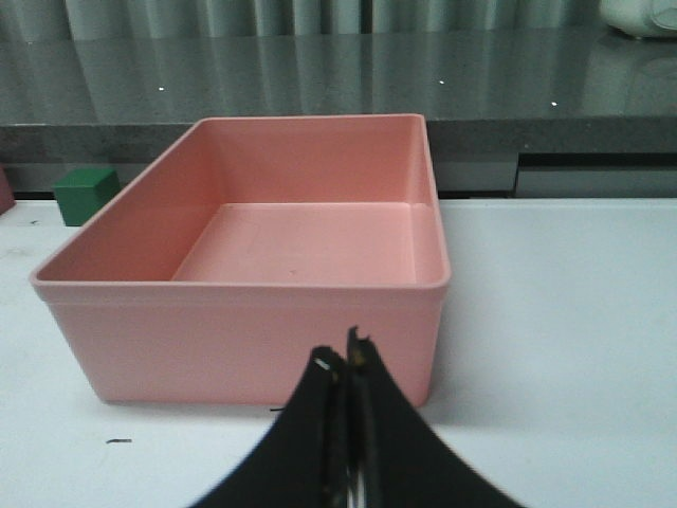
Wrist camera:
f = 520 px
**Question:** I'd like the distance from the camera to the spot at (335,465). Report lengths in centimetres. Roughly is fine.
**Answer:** around 7 cm

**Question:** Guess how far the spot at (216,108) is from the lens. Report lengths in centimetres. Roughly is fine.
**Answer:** around 62 cm

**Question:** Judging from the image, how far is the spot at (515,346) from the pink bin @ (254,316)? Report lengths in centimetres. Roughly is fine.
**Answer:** around 20 cm

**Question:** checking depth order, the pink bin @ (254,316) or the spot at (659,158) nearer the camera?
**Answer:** the pink bin @ (254,316)

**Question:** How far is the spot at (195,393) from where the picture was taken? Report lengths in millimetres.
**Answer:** around 337 mm

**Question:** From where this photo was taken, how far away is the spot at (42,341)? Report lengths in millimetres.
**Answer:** around 414 mm

